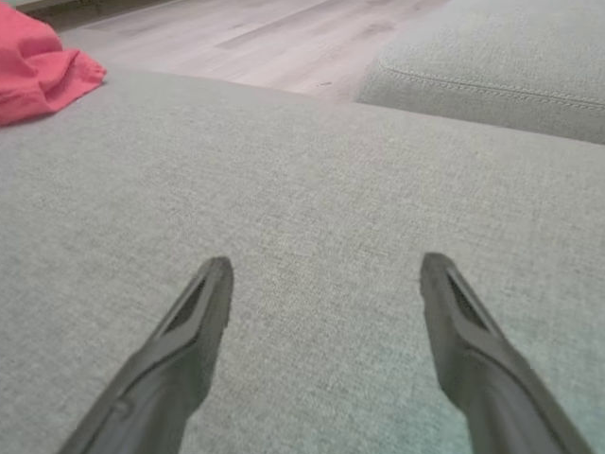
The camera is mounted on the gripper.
Let me know the depth of the spot at pixel x=322, y=442. I need it in inches. Answer: 4.5 in
Let me know the depth of the spot at pixel x=404, y=324. I need it in inches. Answer: 5.6 in
Let me know the depth of the spot at pixel x=71, y=219. I need it in inches. Answer: 7.9 in
Let me know the depth of the spot at pixel x=157, y=140. I need it in inches. Answer: 10.3 in
Let me know the depth of the spot at pixel x=400, y=255. I need it in inches. Answer: 6.6 in
